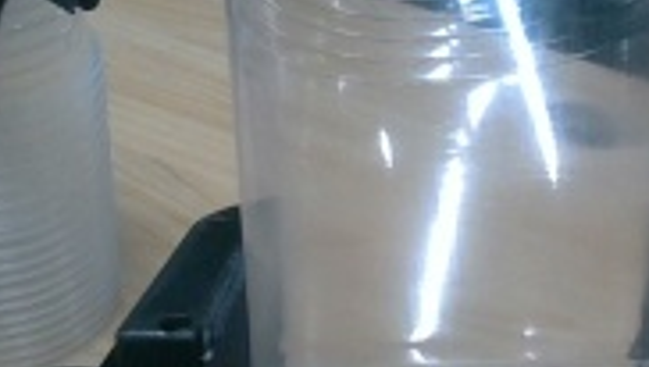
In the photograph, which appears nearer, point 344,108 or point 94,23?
point 344,108

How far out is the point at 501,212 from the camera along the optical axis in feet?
0.235

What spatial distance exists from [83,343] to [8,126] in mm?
83

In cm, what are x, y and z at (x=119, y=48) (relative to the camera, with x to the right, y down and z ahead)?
(-10.7, -7.1, 42.5)

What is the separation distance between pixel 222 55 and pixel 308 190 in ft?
1.206

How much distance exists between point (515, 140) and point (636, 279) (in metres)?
0.018

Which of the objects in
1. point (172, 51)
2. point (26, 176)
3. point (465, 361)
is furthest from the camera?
point (172, 51)

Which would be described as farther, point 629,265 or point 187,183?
point 187,183

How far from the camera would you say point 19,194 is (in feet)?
0.693

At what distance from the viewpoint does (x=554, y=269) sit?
0.235 ft

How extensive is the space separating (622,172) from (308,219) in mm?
30

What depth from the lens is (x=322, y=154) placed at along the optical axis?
7.5 cm

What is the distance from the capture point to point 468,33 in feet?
0.237

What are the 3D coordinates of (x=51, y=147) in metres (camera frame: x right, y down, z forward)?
(-0.071, -0.009, 0.211)

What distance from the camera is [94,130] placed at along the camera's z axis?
0.223 metres

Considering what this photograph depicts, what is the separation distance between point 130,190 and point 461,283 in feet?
0.883

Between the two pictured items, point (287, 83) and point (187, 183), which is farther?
point (187, 183)

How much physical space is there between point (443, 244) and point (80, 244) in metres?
0.183

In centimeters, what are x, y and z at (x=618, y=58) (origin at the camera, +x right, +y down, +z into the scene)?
(2.8, -1.2, 7.3)

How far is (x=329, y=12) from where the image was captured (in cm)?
7.5

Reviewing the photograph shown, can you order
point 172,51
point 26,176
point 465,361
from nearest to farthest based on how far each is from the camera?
point 465,361, point 26,176, point 172,51

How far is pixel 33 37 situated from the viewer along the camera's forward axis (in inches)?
7.64

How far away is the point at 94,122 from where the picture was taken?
22.2cm
